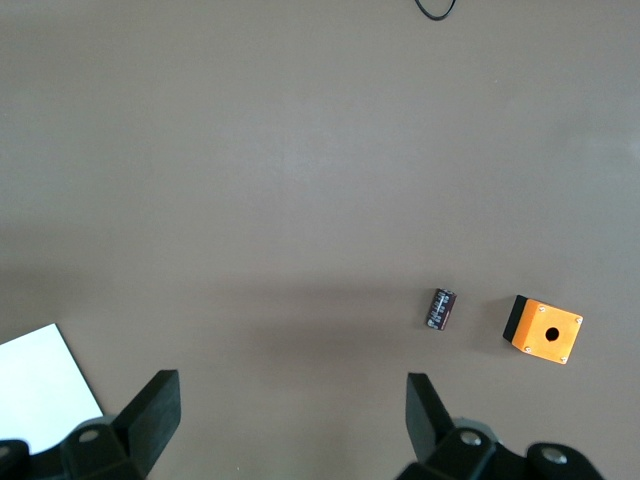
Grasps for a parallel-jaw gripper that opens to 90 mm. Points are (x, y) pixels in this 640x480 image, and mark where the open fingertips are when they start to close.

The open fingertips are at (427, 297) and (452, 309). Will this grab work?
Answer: Yes

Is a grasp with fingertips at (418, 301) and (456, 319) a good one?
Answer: Yes

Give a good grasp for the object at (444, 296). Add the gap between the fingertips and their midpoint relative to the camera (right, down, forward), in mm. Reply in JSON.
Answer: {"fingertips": [[425, 302], [452, 312]], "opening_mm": 47, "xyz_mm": [188, 106, 624]}

